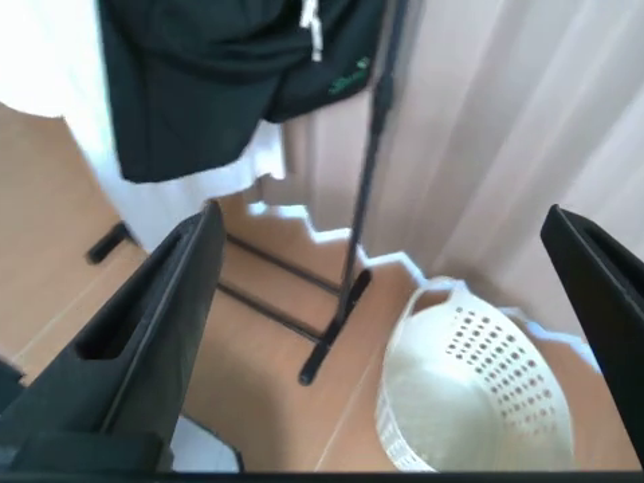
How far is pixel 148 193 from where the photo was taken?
40.60 inches

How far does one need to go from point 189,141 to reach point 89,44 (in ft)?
0.690

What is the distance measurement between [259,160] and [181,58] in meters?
0.533

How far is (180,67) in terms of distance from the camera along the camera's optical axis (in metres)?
0.691

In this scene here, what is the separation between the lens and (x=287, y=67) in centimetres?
79.4

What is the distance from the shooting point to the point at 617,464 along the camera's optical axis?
3.459 ft

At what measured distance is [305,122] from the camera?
118.6 centimetres

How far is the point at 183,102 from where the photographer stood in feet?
2.435

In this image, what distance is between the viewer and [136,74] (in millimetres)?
664

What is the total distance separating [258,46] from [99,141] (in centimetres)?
36.3

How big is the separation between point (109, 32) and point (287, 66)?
0.964ft

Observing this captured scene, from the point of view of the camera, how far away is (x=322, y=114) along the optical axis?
1131 millimetres

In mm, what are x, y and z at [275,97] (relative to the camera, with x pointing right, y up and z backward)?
(-90, 289, -878)

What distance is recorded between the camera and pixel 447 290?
1.343 meters

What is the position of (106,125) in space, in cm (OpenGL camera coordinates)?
(-39.9, 21.6, -83.3)

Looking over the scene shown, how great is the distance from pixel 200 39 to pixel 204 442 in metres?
0.729

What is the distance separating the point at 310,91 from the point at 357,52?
0.401 feet

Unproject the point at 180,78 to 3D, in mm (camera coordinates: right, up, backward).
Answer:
(-224, 260, -707)
